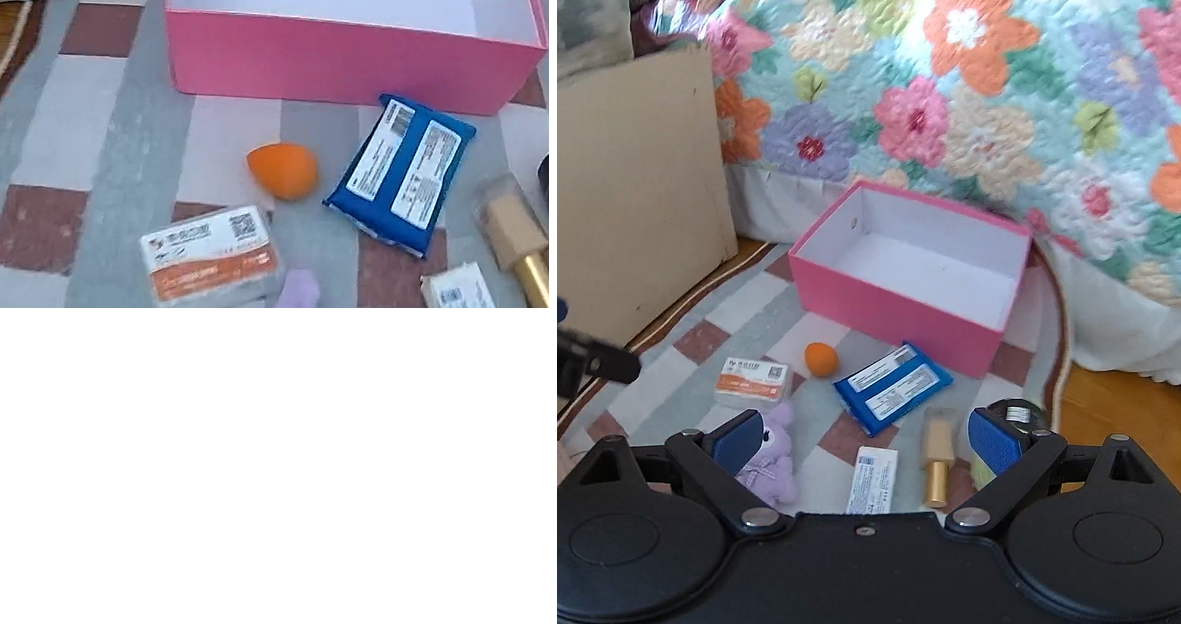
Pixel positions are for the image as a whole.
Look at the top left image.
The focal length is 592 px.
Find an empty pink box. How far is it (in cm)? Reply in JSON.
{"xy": [354, 57], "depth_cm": 41.6}
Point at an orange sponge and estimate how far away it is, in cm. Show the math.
Position in the image: (283, 173)
Opposite edges: (249, 171), (318, 171)
Apparent span = 318 - 249 = 69 px
True span ≈ 5.0 cm
Depth = focal length · true span / apparent span = 592 · 5.0 / 69 = 42.9 cm
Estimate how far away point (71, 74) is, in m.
0.49
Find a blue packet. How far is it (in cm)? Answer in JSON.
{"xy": [401, 183], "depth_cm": 42.2}
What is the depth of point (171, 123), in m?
0.47
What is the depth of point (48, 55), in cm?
49.9
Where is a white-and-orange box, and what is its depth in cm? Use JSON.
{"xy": [212, 262], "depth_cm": 37.5}
